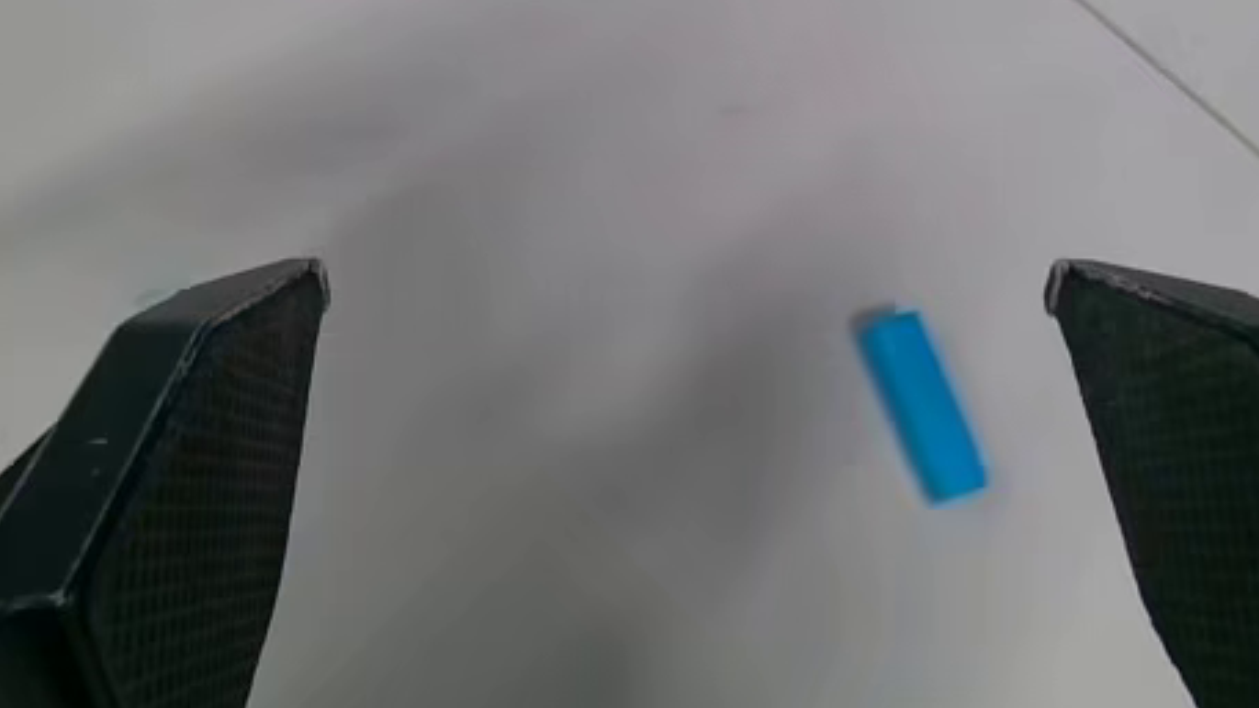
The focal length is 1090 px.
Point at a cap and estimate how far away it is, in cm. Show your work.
Pixel: (918, 400)
Edges: (878, 307), (966, 500)
Span in pixels = sqrt((966 - 878)^2 + (500 - 307)^2) = 212 px
Actual span: about 3.7 cm
Depth = focal length * actual span / span in pixels = 1090 * 3.7 / 212 = 19.0 cm
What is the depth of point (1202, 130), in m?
0.239
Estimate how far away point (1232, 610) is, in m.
0.076
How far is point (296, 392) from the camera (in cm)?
9.4
